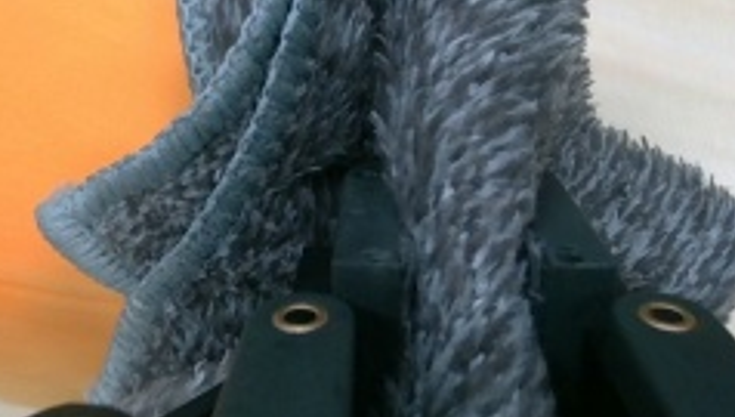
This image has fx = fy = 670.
From this vantage point, how far off is point (x=245, y=103) in centimetres? Answer: 9.5 cm
Order point (x=665, y=307) and point (x=254, y=54) by distance to the camera: which is closest? Answer: point (x=665, y=307)
how much behind point (x=677, y=325) is point (x=226, y=227)
Give it in centimetres. Answer: 2.6 cm
